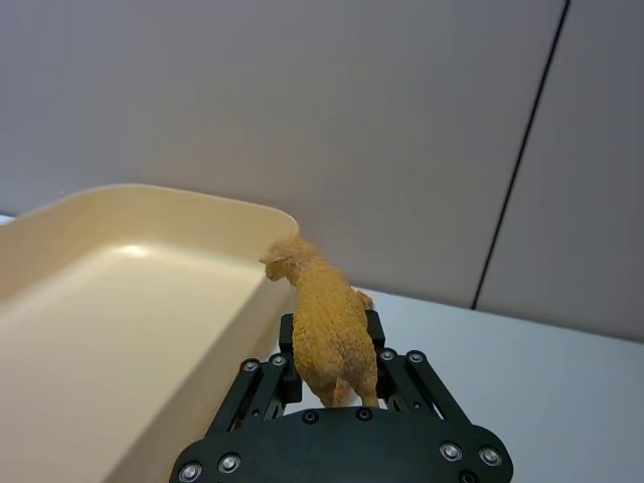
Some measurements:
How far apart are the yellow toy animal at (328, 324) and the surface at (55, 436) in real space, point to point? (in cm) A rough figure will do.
24 cm
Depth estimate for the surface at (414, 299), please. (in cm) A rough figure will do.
44 cm
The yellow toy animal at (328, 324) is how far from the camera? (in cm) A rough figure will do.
15 cm
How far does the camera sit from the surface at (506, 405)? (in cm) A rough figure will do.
33 cm
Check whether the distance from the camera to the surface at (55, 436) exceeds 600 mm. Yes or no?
no
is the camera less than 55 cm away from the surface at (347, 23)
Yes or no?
yes
